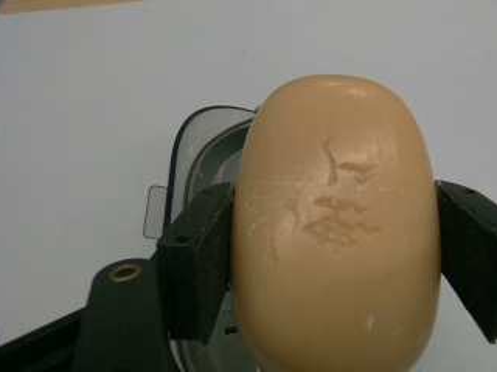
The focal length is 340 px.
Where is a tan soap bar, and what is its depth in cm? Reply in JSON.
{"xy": [336, 234], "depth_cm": 7.5}
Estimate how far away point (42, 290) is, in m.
0.16
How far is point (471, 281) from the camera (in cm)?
7.7
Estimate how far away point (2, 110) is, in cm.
22.1
